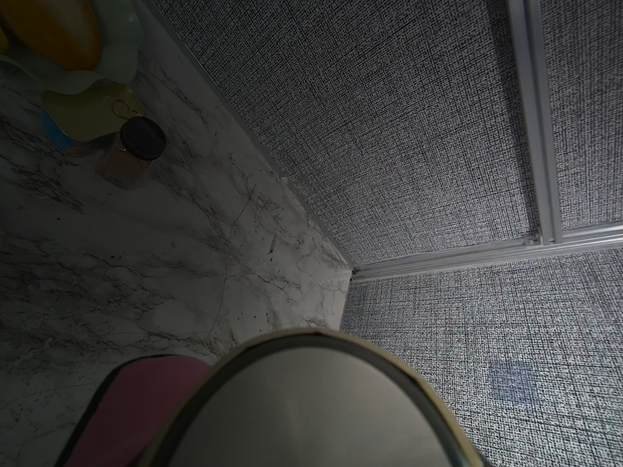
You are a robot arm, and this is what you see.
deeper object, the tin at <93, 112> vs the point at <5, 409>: tin at <93, 112>
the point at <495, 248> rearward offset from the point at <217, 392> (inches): 21
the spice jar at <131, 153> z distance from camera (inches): 11
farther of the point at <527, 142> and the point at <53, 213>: point at <527, 142>
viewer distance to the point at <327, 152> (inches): 23
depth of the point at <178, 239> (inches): 15
